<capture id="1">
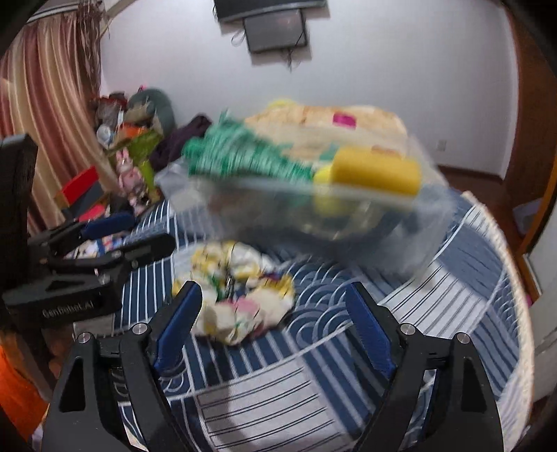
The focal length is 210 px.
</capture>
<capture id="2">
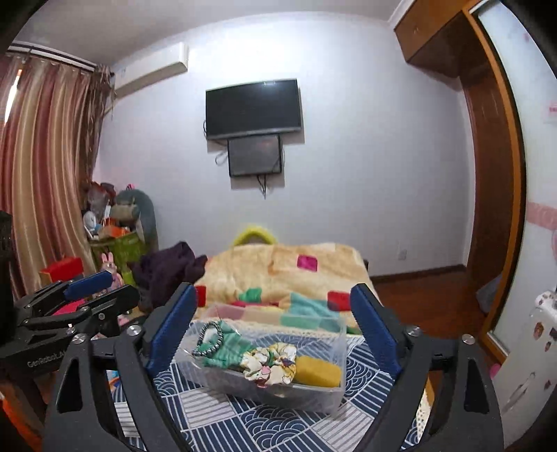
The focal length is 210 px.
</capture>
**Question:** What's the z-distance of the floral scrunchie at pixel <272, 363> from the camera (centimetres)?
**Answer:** 23.5 cm.

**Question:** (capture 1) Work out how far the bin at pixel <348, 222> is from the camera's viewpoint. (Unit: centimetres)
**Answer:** 13.1 cm.

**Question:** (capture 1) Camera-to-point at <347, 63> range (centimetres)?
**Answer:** 102.9 cm.

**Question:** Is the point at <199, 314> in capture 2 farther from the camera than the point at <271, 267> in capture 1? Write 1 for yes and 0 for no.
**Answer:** 1

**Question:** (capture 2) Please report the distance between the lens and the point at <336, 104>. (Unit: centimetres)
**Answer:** 139.8 cm.

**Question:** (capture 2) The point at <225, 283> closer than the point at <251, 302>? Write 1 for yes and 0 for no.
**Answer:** 0

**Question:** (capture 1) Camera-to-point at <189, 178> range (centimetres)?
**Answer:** 15.8 cm.

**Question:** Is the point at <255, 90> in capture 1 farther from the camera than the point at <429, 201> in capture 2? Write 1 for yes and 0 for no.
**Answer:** 0

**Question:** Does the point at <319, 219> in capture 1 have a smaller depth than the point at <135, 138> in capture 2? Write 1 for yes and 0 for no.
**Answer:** 1

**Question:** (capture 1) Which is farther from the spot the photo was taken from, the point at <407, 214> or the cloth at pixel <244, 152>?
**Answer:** The cloth at pixel <244, 152>.

